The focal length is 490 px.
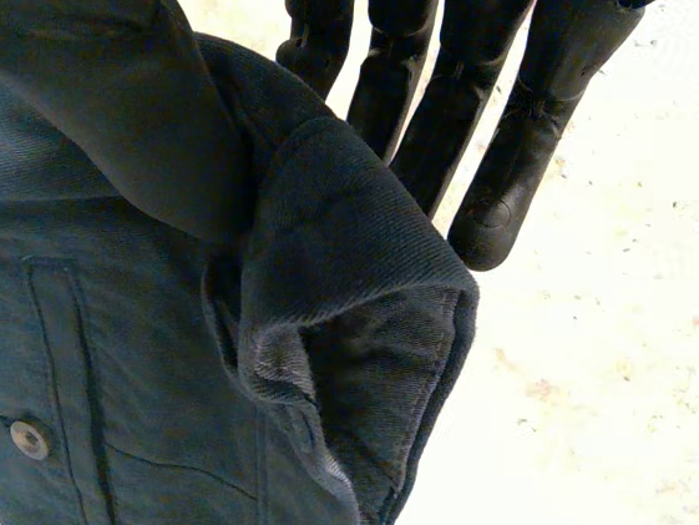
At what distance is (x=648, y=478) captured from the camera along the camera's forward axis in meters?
0.654

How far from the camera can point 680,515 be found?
0.645 meters

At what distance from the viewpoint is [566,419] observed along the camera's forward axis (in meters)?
0.681

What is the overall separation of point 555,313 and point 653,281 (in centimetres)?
12.4

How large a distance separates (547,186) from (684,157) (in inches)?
6.23

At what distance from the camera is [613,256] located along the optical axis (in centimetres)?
64.8

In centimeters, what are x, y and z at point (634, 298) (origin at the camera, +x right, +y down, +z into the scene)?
(36.7, 4.6, 64.4)

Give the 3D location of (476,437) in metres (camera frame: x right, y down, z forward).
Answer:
(0.184, 0.254, 0.724)

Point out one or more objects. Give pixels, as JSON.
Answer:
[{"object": "button", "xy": [26, 437]}, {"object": "garment", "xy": [347, 284]}]

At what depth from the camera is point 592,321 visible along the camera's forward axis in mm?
661

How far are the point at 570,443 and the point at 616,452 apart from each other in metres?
0.056

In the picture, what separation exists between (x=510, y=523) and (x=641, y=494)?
6.78 inches

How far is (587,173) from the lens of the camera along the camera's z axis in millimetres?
650

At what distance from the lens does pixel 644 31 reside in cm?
61.6

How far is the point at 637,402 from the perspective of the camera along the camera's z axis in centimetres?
65.2
